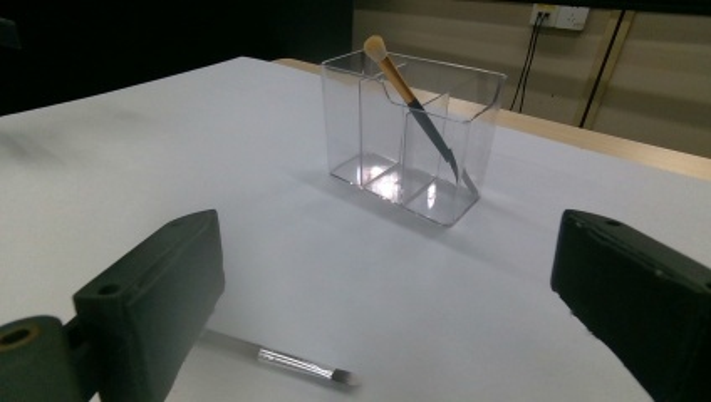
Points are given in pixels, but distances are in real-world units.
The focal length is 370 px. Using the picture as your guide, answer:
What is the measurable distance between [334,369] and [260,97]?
0.412 m

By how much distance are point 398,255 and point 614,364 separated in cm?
12.9

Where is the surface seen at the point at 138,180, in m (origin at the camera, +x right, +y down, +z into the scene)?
(-0.200, -0.018, 0.335)

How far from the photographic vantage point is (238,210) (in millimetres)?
295

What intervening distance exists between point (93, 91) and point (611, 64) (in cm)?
158.2

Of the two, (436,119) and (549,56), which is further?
(549,56)

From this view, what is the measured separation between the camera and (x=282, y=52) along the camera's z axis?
1.253 meters

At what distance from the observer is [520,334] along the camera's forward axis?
0.197m

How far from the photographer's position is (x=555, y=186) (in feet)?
1.019

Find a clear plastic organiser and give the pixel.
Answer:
(409,133)

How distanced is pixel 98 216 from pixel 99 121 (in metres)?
0.223

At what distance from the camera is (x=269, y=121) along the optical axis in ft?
1.432

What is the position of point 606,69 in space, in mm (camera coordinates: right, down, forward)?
(859, -447, 1235)

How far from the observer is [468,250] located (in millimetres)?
251

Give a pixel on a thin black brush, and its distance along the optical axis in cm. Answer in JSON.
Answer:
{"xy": [289, 362], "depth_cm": 18.5}

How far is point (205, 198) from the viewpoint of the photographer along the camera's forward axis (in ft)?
1.015

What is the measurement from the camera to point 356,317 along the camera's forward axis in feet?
0.683

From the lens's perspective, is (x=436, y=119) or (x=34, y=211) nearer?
(x=436, y=119)

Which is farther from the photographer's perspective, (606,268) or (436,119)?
(436,119)
